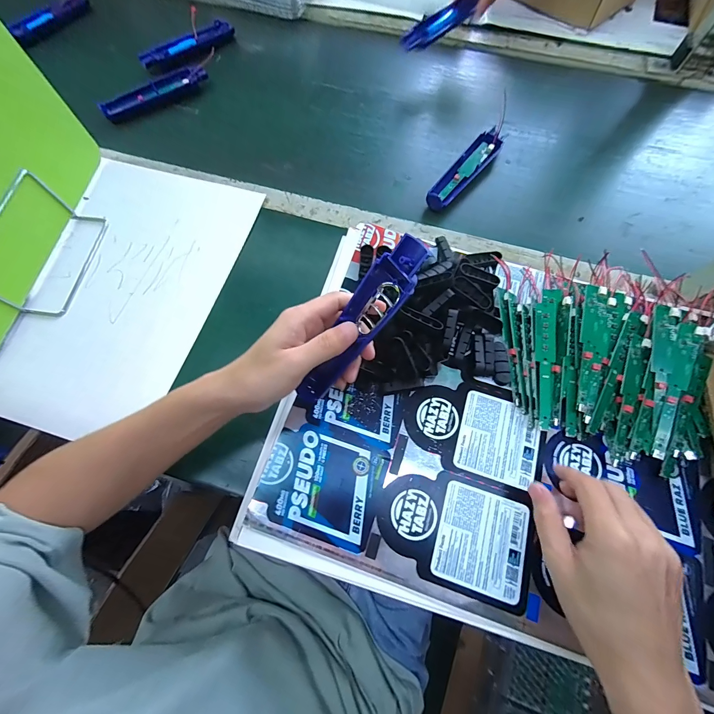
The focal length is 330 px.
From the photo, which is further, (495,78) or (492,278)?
(495,78)

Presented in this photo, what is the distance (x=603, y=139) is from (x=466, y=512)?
23.18 inches

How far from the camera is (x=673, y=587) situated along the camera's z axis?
0.710 feet

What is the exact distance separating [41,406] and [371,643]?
49.1cm

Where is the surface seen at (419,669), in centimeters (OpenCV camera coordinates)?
(8.3, 41.2, 43.2)

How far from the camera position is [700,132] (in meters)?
0.52

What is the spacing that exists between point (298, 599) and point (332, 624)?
5.1cm

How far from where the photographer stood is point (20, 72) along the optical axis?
362 millimetres

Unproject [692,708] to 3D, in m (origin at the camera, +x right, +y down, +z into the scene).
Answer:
(0.205, 0.215, 0.200)

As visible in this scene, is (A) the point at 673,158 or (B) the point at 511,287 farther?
(A) the point at 673,158

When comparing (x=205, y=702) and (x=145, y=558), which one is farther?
(x=145, y=558)

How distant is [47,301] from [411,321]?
44.7 centimetres

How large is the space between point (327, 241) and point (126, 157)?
344 mm

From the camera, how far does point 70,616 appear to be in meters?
0.27

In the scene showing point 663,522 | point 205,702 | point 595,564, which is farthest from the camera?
point 663,522

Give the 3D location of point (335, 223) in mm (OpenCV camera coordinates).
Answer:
(-30, -182, 449)

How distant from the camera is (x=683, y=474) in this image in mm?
325

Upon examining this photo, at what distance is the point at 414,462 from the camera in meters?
0.33

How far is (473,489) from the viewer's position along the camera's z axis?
1.049 ft

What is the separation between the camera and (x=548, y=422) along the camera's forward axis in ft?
1.10

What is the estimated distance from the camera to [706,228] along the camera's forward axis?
446 millimetres

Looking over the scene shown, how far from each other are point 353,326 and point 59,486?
282 mm

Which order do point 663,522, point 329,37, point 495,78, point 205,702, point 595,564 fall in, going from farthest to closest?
1. point 329,37
2. point 495,78
3. point 663,522
4. point 205,702
5. point 595,564
